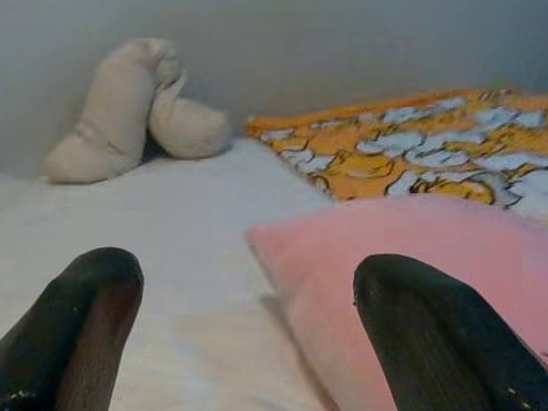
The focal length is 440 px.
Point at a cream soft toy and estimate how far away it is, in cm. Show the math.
Position in the image: (125, 108)
Edges: (115, 49), (140, 163)
Size in the image = sqrt((140 - 115)^2 + (163 - 49)^2) = 117 px
Real size ≈ 27.7 cm
Distance = focal length * real size / size in the image = 440 * 27.7 / 117 = 104.2 cm
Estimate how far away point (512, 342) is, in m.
0.065
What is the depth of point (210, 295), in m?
0.524
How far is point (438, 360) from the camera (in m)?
0.070
